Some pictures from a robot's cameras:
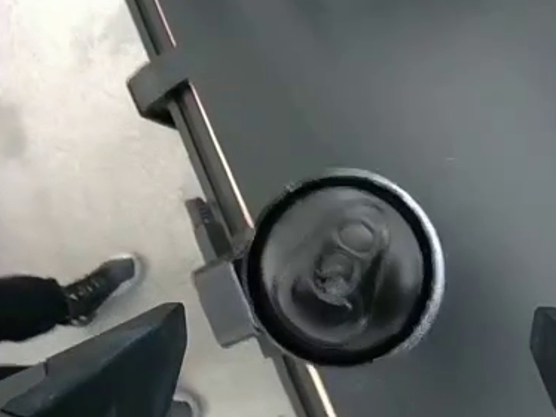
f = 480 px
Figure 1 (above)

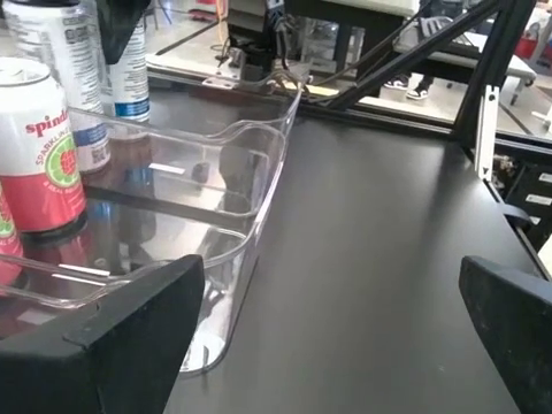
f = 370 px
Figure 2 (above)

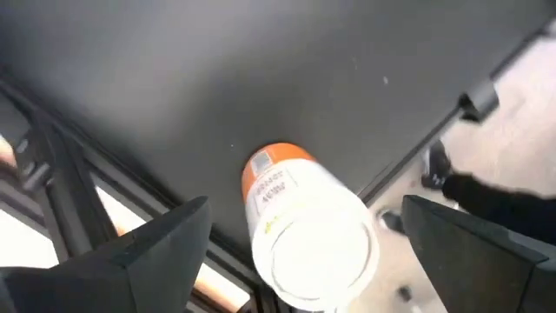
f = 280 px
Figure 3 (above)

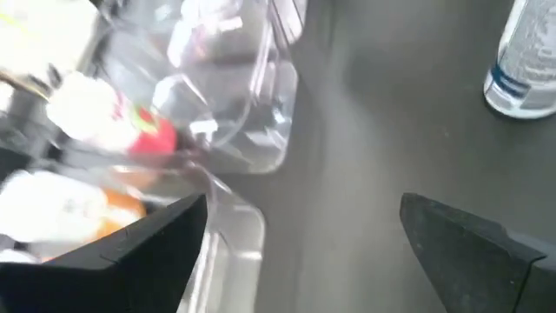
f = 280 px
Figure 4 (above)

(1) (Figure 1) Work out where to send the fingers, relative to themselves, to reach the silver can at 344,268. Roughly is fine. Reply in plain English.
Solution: To bring the fingertips to the silver can at 344,268, the gripper must move 3 millimeters left, 2 millimeters up and 24 millimeters forward.
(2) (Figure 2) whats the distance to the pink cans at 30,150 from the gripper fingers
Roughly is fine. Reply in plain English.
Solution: From the fingertips, the distance to the pink cans at 30,150 comes to 266 millimeters.
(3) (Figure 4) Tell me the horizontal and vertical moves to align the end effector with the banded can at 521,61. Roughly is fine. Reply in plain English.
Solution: The horizontal and vertical correction to target the banded can at 521,61 is 145 millimeters right and 53 millimeters up.
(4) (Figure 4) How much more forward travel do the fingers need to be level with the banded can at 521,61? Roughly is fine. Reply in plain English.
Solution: The fingertips would draw even with the banded can at 521,61 after a forward move of 94 millimeters.
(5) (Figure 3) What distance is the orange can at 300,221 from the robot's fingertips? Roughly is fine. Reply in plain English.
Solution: The distance from the fingertips to the orange can at 300,221 is 24 millimeters.
